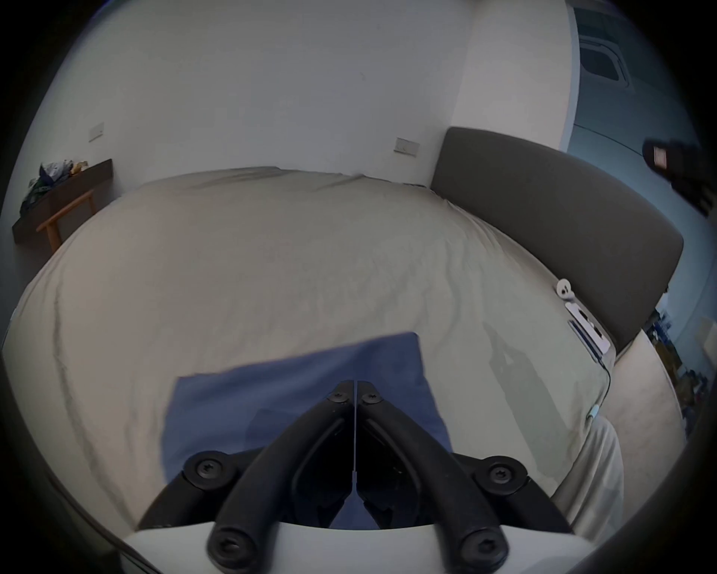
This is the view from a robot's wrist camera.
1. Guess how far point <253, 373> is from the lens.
19.1 cm
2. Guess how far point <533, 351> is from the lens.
29.4 cm
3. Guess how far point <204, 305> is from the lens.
24.6 cm
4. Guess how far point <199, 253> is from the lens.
33.1 cm
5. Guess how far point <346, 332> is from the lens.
26.7 cm
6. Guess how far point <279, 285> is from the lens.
31.0 cm
